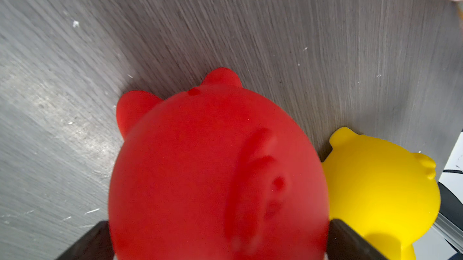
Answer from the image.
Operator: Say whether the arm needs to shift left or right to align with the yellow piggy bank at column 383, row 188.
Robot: Right
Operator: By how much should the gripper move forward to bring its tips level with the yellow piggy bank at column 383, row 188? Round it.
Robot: Approximately 8 centimeters
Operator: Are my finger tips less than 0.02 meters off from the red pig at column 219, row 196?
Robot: No
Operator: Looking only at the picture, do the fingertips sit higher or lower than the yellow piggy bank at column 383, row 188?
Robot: Lower
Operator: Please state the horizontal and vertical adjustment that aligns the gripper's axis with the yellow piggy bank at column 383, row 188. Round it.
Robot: 15 centimeters to the right; 6 centimeters down
